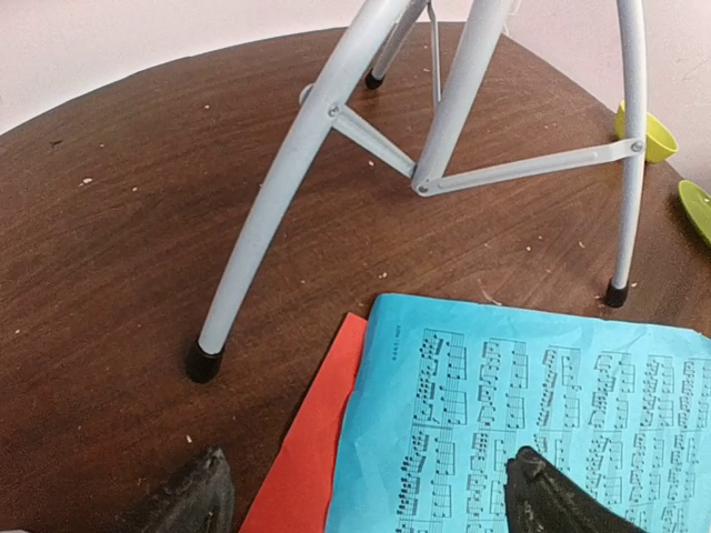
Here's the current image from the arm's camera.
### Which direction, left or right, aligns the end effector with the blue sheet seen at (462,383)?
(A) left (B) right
(B)

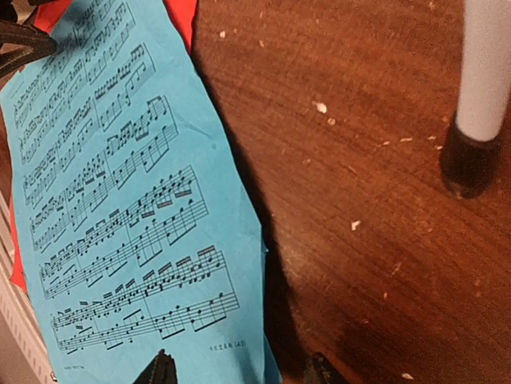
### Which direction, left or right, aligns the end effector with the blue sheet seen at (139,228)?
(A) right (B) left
(B)

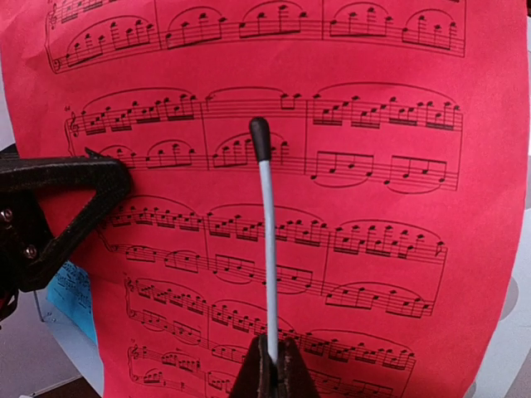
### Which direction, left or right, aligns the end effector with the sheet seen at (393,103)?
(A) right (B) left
(A)

